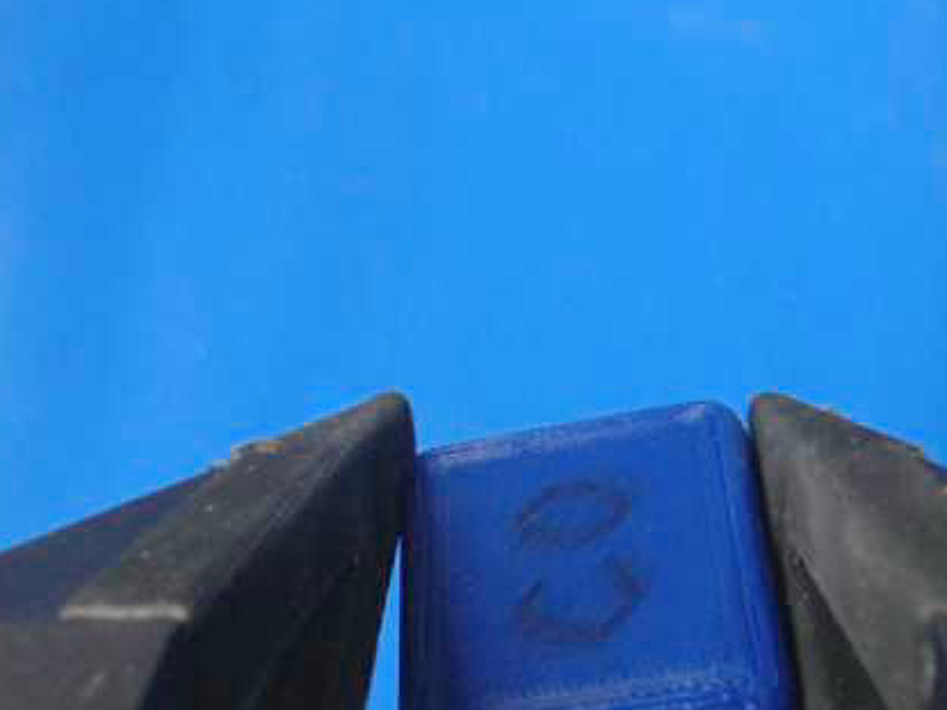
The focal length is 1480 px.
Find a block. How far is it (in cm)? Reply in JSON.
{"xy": [585, 601], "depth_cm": 13.0}
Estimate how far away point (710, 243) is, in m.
0.38
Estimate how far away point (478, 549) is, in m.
0.14
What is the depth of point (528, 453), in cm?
14.1
